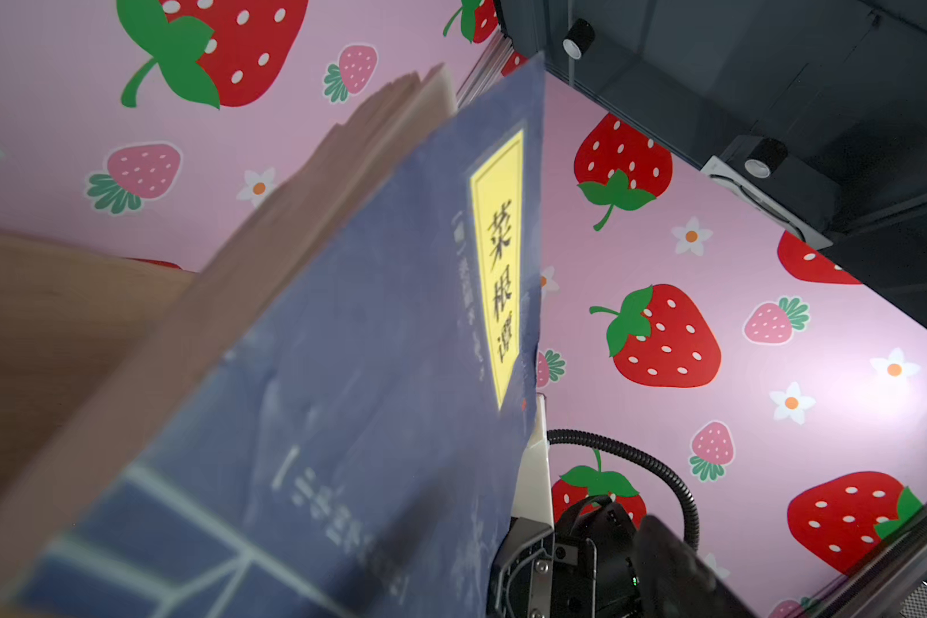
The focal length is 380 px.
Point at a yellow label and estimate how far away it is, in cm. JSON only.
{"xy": [499, 178], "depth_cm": 9.4}
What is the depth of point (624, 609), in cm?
26.1
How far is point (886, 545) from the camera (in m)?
0.598
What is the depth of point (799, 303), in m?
0.628
